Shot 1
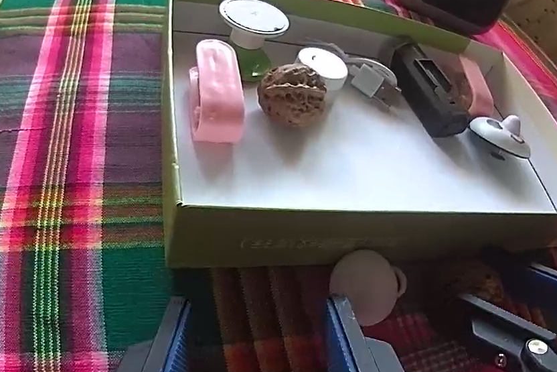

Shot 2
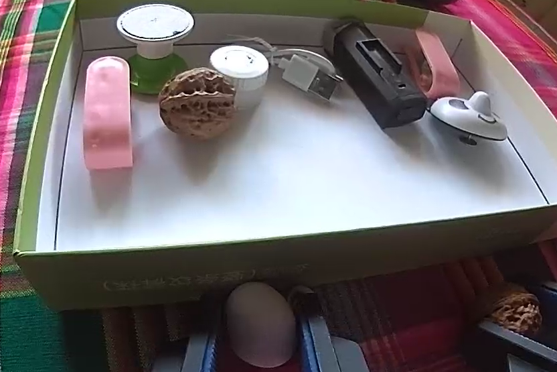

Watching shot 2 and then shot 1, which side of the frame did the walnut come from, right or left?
Left
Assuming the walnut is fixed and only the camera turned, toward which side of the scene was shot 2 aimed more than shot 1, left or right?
Right
